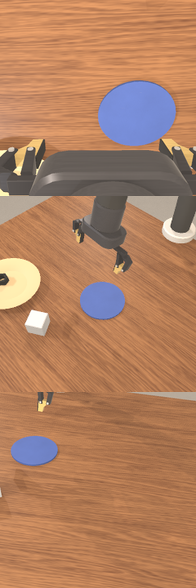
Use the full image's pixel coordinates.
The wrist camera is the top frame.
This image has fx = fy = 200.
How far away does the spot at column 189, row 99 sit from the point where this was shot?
10.1 inches
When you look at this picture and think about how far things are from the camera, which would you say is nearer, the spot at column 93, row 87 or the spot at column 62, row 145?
the spot at column 93, row 87
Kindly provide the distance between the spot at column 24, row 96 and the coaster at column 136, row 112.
5.9 inches
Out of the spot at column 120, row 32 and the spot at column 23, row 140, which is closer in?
the spot at column 120, row 32
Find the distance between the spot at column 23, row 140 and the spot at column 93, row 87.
5.5 inches
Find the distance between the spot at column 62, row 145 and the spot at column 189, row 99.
7.4 inches
